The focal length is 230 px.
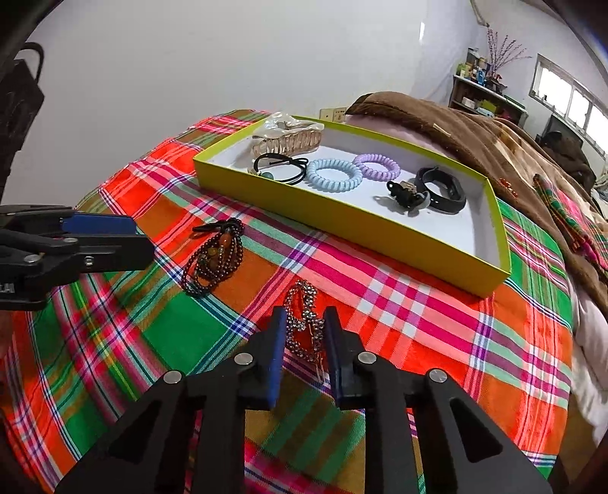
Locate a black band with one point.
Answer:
[441, 190]

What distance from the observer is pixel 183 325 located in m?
0.12

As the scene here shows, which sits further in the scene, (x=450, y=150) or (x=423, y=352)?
(x=450, y=150)

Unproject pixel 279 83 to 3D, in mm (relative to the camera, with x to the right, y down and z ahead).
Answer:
(-99, -736, 807)

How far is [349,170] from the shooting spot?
0.734 feet

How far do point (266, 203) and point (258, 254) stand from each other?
0.152 feet

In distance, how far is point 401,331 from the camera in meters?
0.12

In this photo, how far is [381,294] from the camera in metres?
0.14

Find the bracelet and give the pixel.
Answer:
[215, 262]

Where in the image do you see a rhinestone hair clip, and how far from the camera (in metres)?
(302, 304), 0.135 metres

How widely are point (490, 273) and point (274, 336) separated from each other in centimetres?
14.1

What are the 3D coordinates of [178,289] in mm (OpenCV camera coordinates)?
(-83, 23, 140)

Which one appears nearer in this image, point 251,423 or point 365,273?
point 251,423

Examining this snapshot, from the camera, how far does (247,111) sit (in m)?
0.37

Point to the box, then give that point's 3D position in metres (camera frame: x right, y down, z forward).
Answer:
[342,224], at (0.028, -0.021, 0.159)

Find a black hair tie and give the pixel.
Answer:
[281, 165]

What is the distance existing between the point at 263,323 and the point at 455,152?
0.41 meters

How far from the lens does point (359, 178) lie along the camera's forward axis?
0.21 metres

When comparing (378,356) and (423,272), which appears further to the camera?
(423,272)

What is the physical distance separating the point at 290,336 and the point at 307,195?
3.56 inches

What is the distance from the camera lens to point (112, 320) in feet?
0.39

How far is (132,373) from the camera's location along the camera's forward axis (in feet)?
0.33
